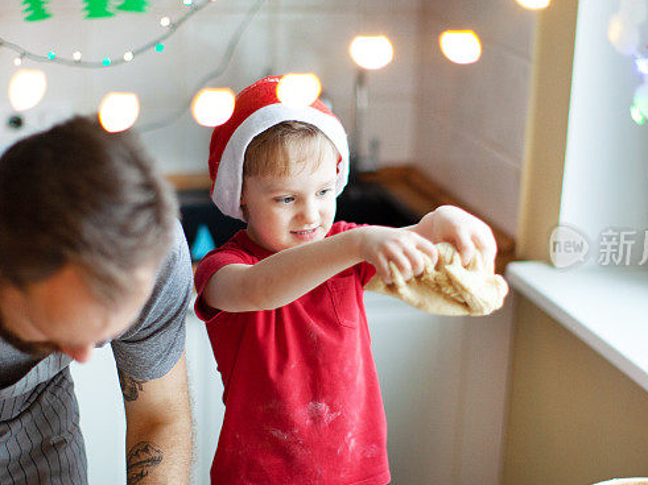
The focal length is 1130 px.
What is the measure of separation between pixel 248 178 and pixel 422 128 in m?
1.24

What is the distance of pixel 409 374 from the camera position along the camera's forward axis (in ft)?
7.29

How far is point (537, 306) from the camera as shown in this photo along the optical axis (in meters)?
2.14

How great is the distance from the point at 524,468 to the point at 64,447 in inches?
43.8

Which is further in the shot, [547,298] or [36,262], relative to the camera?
[547,298]

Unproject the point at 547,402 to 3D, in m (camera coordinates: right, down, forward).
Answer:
(0.43, 0.31, 2.15)

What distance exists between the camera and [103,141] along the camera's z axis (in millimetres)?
974

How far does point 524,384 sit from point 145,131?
3.21 ft

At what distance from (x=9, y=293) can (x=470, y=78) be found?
1.53m

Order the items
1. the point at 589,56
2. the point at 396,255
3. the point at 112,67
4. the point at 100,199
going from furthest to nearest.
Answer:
the point at 112,67 → the point at 589,56 → the point at 396,255 → the point at 100,199

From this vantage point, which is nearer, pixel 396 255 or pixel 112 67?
pixel 396 255

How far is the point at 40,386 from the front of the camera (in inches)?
56.3

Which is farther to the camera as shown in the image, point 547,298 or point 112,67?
point 112,67

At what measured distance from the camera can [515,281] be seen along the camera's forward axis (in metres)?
2.12

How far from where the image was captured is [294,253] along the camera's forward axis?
51.7 inches

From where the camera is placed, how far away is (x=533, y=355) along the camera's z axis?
219 cm

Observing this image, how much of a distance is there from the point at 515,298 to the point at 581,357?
23 cm

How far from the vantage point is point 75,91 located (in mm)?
2421

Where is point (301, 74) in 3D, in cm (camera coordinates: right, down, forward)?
(-5, -38, 252)

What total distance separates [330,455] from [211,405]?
2.13ft

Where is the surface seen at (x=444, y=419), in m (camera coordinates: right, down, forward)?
(0.24, 0.36, 2.29)

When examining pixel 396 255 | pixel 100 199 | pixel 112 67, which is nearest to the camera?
pixel 100 199

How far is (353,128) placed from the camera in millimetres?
2607
